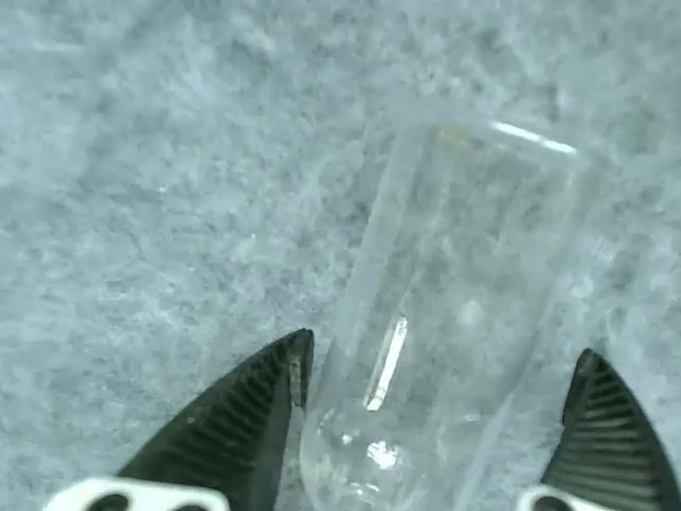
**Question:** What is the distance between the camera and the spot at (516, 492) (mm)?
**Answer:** 137 mm

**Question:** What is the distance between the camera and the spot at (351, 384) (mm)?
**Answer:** 131 mm

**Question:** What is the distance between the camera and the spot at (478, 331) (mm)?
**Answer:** 127 mm

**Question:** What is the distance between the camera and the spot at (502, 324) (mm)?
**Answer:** 126 mm

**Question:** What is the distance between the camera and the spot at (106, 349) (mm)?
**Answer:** 131 mm

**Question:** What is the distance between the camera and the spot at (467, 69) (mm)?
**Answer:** 114 mm

